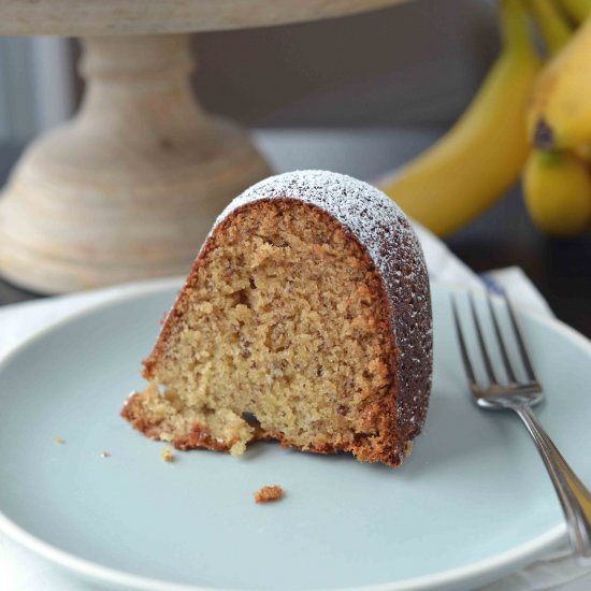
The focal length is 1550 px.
The real-world width of the fork tines is close to 0.8 inches.
The real-world width of the slice of bundt cake is close to 3.5 inches.
The image puts the fork tines at a depth of 18.6 inches.
